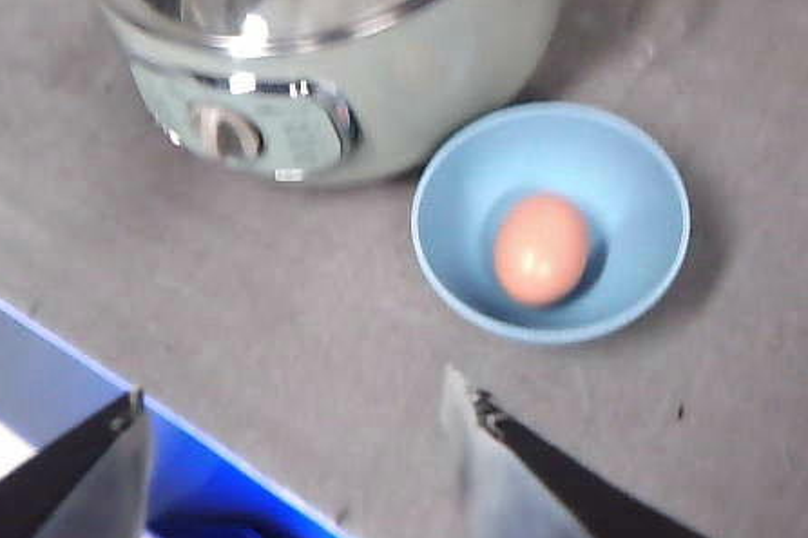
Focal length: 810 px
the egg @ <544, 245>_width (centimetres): 4.3
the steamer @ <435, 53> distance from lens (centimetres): 36.2
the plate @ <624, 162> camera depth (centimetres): 38.9
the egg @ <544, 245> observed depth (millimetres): 382
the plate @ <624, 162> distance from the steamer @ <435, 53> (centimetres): 10.7
